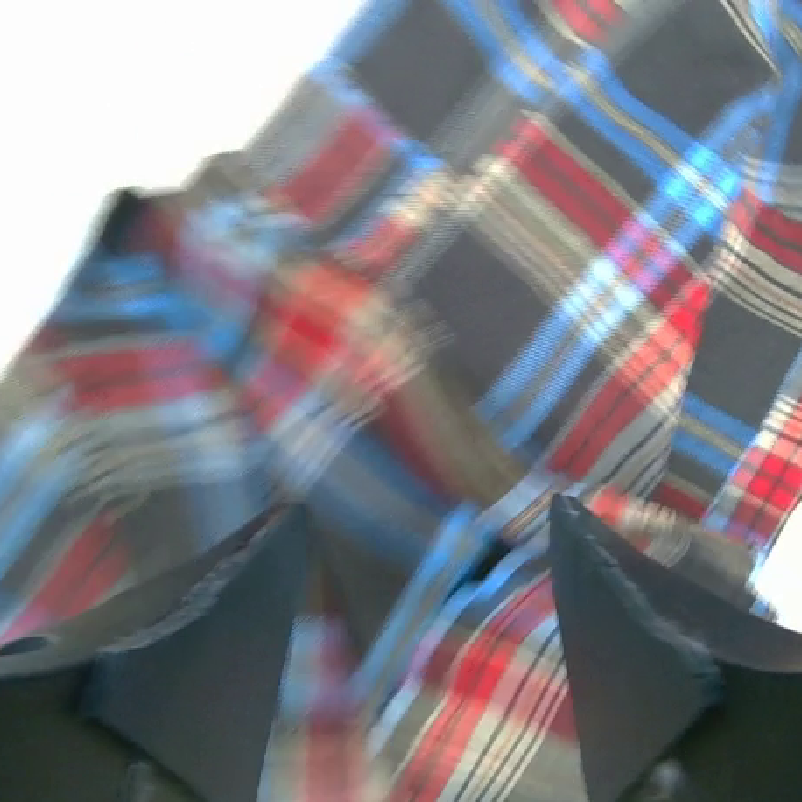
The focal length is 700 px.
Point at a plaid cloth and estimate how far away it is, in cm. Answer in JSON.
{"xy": [599, 253], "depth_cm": 23.6}
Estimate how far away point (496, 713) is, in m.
0.216
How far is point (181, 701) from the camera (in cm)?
8.0
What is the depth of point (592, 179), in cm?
23.7
